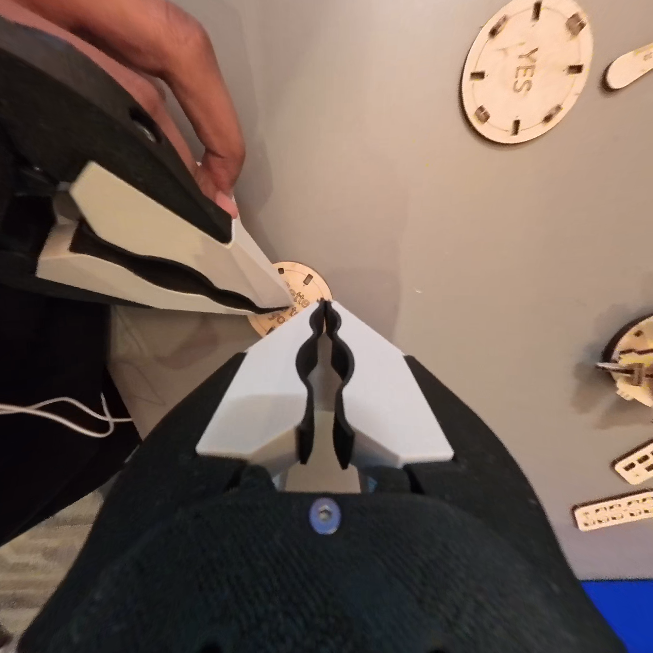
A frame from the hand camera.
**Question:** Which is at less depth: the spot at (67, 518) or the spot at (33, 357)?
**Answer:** spot at (33, 357)

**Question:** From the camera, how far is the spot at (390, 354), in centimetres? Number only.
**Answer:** 9.5

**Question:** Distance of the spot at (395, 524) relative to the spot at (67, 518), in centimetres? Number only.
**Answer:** 210.3

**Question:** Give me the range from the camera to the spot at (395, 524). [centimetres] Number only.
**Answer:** 4.9

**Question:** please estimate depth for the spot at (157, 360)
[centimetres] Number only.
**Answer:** 18.6

